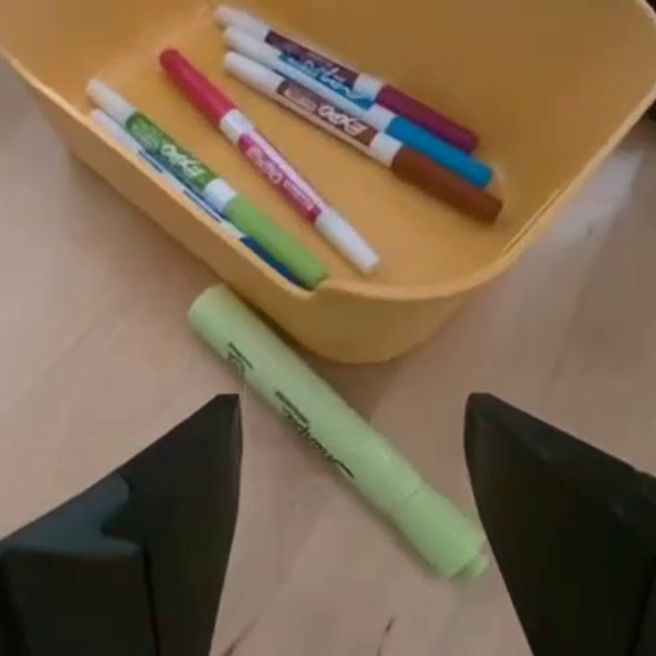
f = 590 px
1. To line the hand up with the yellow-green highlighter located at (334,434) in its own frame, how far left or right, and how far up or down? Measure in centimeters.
0.3 cm right, 4.1 cm down
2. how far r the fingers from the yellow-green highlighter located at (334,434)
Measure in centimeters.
7.9 cm
